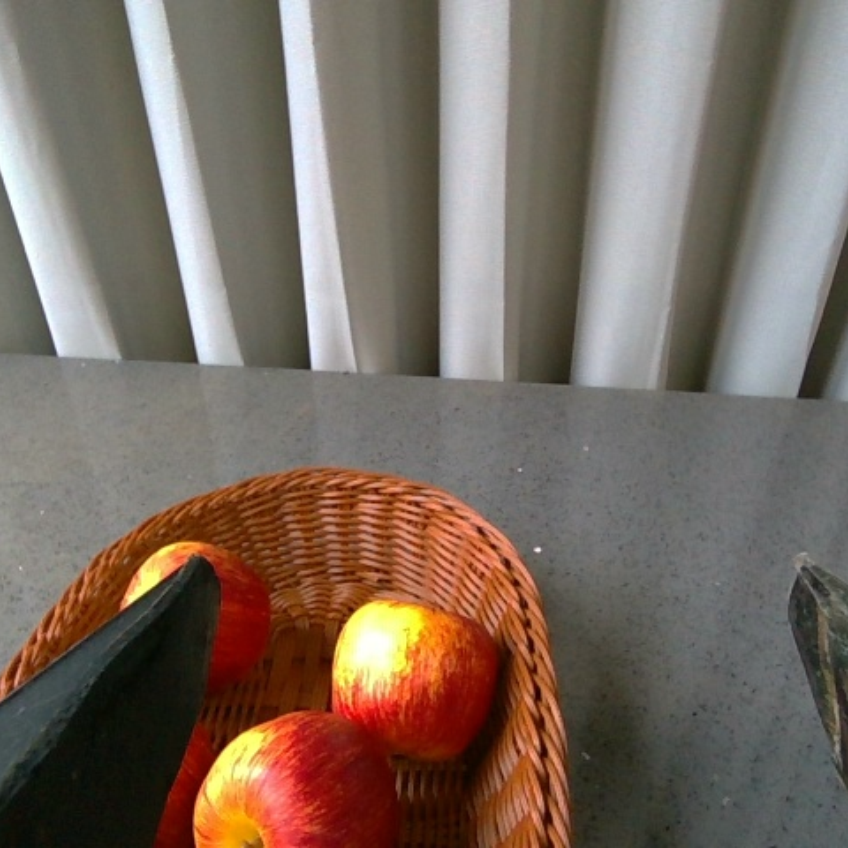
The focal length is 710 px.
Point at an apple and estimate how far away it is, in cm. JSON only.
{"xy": [302, 781], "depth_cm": 23.9}
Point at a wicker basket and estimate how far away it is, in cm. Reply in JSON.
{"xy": [334, 537], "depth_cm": 43.0}
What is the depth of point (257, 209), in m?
0.652
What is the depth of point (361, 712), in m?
0.292
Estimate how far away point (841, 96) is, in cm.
51.9
